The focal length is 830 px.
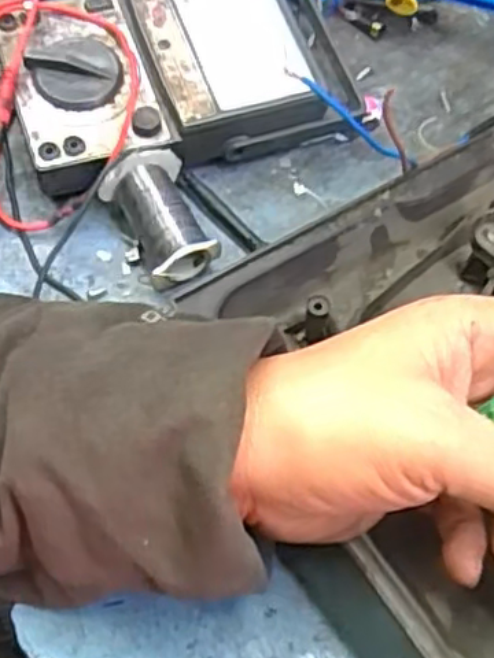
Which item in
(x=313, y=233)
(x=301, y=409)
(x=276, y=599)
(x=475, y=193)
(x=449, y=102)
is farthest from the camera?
(x=449, y=102)

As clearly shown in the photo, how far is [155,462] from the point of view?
271 mm

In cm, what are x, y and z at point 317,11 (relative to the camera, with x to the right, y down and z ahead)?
(4.5, -20.2, 50.9)

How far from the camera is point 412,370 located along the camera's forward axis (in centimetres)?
27.3

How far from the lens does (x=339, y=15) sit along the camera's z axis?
0.542m

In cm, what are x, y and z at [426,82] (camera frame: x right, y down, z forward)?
(11.4, -15.7, 51.2)

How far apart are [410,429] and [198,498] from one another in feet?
0.232

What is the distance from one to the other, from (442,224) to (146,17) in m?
0.202

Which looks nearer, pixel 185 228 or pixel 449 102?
pixel 185 228

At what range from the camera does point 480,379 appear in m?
0.296

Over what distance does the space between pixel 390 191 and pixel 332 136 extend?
3.37 inches

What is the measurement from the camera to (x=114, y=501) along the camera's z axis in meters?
0.278

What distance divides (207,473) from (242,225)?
212 millimetres

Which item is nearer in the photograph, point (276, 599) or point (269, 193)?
point (276, 599)

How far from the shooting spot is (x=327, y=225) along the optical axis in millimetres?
393

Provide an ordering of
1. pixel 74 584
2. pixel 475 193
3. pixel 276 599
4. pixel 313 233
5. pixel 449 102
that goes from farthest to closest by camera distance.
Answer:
pixel 449 102 > pixel 475 193 > pixel 313 233 > pixel 276 599 > pixel 74 584

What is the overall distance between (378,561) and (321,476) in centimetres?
7.1

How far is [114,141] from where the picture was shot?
1.412 feet

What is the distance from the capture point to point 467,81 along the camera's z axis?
51.8 centimetres

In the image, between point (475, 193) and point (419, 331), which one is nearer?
point (419, 331)

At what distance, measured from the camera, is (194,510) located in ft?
0.890

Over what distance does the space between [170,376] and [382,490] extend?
0.255 ft

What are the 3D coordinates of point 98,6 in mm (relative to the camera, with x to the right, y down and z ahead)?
(-85, -184, 461)
